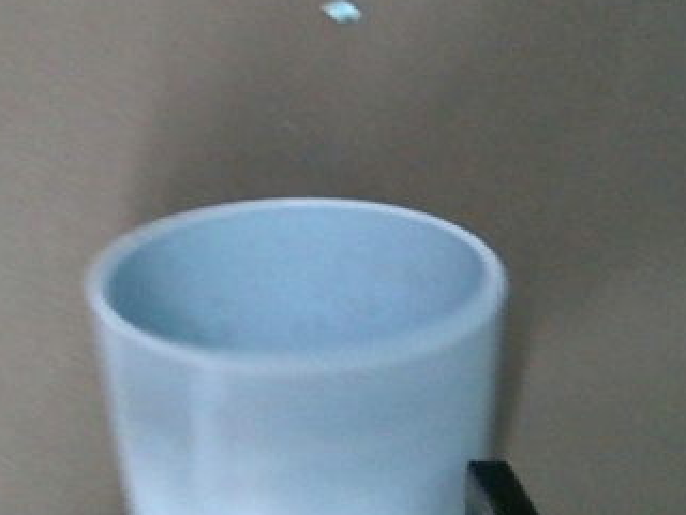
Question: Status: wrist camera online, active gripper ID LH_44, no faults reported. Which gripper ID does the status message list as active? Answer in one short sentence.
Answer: The active gripper ID is LH_44.

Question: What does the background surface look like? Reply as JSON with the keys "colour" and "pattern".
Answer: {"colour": "brownish-grey", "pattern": "plain"}

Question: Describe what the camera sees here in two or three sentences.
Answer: A pale blue, round, open-topped container that looks like a cup fills the lower part of the view, in front of a plain brownish-grey surface. A small light-coloured scrap is near the top, and a black piece, possibly part of the gripper, shows at the bottom edge. The picture is a little blurry.

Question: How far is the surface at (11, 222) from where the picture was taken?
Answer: approximately 0.194 m

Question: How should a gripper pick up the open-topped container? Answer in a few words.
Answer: Grip its wall gently, keeping it upright.

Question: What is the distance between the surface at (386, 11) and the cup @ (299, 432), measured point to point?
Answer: approximately 0.099 m

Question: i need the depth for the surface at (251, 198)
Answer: approximately 0.197 m

